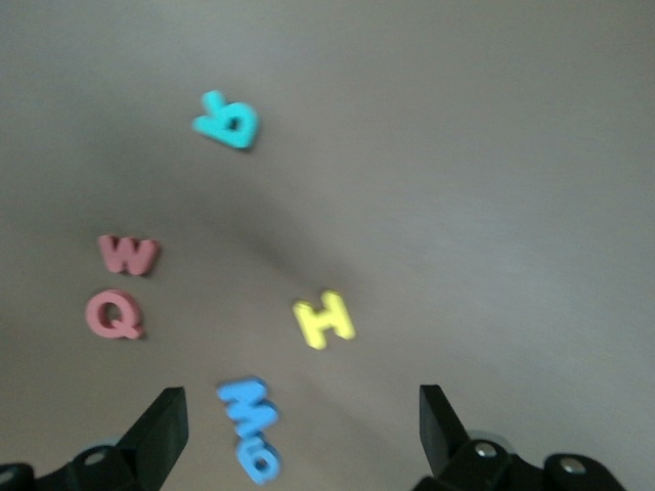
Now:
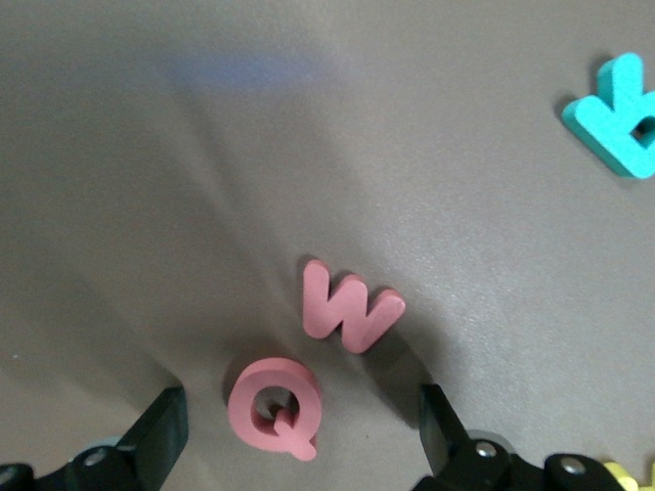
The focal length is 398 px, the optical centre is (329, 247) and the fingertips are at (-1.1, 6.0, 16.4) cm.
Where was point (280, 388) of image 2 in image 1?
[109, 303]
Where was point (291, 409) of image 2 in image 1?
[118, 313]
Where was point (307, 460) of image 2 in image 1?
[134, 338]
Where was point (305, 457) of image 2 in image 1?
[133, 336]
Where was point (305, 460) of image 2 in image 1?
[133, 338]
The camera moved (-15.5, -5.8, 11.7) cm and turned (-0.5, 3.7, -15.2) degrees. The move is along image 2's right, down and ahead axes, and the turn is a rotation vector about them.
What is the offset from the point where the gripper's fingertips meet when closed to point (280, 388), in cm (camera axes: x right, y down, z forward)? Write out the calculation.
Same point in image 1: (109, 303)
Lens distortion: small
Without the rotation = (109, 303) rotated by (0.5, -3.7, 15.2) degrees = (68, 236)
Disparity in x = 68 − 280 = -212 px
Pixels from centre = 68 − 329 = -261 px
Depth = (focal length × move right − pixels from centre × move ahead) / disparity = (398 × (-15.5) − (-261) × 11.7) / (-212) = (-6169 − (-3053.7)) / (-212) = -3115.3 / (-212) = 14.7 cm
Right of the camera = (x − centre x) × depth / focal length = (280 − 329) × 14.7 / 398 = -1.8 cm
Down from the camera = (y − centre y) × depth / focal length = (388 − 247) × 14.7 / 398 = 5.2 cm
Offset = (right, down, depth) − fingertips = (-1.8, 5.2, 14.7) − (-1.1, 6.0, 16.4) = (-0.7, -0.8, -1.7) cm
Between the fingers? yes
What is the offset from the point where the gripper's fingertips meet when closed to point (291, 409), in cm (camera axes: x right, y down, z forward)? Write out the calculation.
Same point in image 1: (118, 313)
Lens distortion: small
Without the rotation = (118, 313) rotated by (0.5, -3.7, 15.2) degrees = (74, 249)
Disparity in x = 74 − 291 = -217 px
Pixels from centre = 74 − 329 = -255 px
Depth = (focal length × move right − pixels from centre × move ahead) / disparity = (398 × (-15.5) − (-255) × 11.7) / (-217) = (-6169 − (-2983.5)) / (-217) = -3185.5 / (-217) = 14.7 cm
Right of the camera = (x − centre x) × depth / focal length = (291 − 329) × 14.7 / 398 = -1.4 cm
Down from the camera = (y − centre y) × depth / focal length = (409 − 247) × 14.7 / 398 = 6.0 cm
Offset = (right, down, depth) − fingertips = (-1.4, 6.0, 14.7) − (-1.1, 6.0, 16.4) = (-0.3, 0.0, -1.7) cm
Between the fingers? yes
